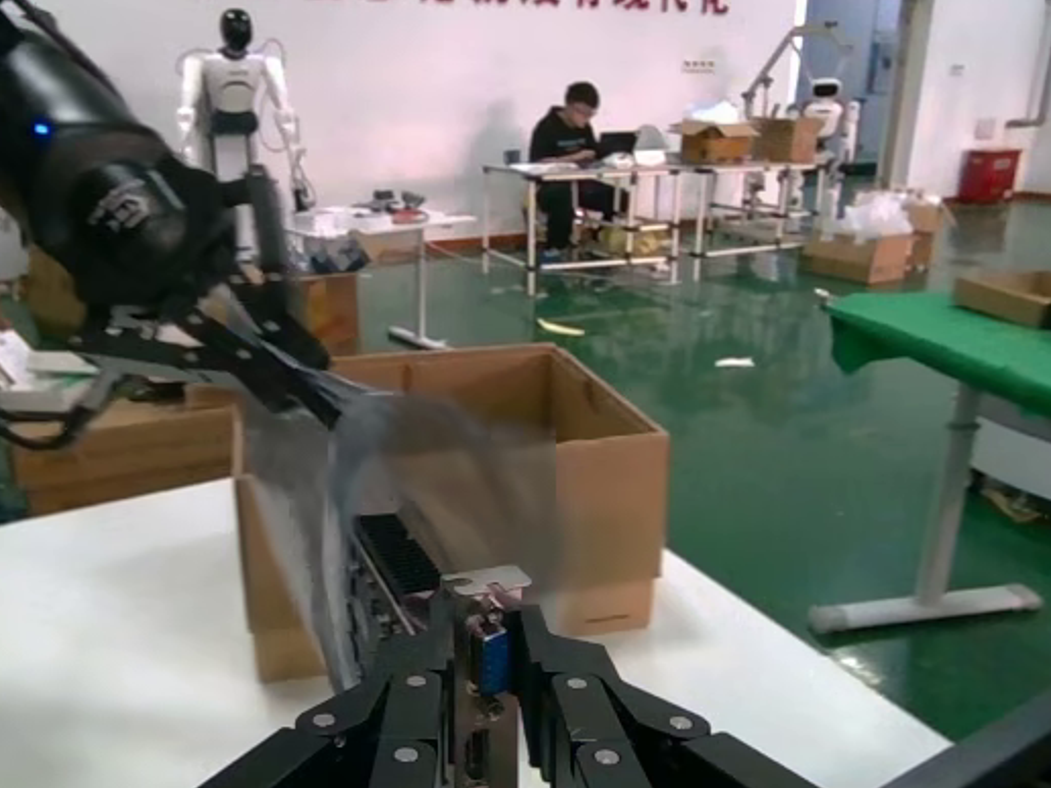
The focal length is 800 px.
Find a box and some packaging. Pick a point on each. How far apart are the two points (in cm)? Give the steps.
Box: at (876, 261), depth ≈ 460.3 cm
Packaging: at (707, 143), depth ≈ 471.1 cm
Gap across the image ≈ 118.6 cm
Depth gap = 471.1 - 460.3 = 10.8 cm
Straight-line distance = √(gap across the image² + depth gap²) = √(118.6² + 10.8²) = 119.1 cm
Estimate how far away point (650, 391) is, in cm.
319.5
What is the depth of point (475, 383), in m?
0.79
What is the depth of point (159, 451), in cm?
194.4
